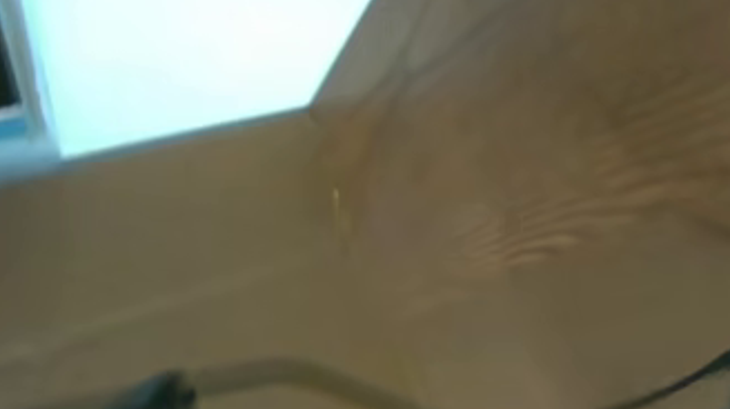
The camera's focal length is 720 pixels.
Report the depth value at the surface at (684, 323). Report lengths in inches.

The camera is 20.3 inches from the surface at (684, 323).

Which is the more faraway one, the surface at (635, 394) or the surface at (421, 285)?

The surface at (421, 285) lies farther out.

Which has the larger distance to the camera, the surface at (439, 194) or the surface at (250, 387)?

The surface at (250, 387) lies farther out.

So is the surface at (593, 390) further from the camera than 12 inches, would you say? Write 1 for yes and 0 for no.

1

Please report the distance between the lens and the surface at (270, 45). Report lengths in inches.

That's 34.4 inches.

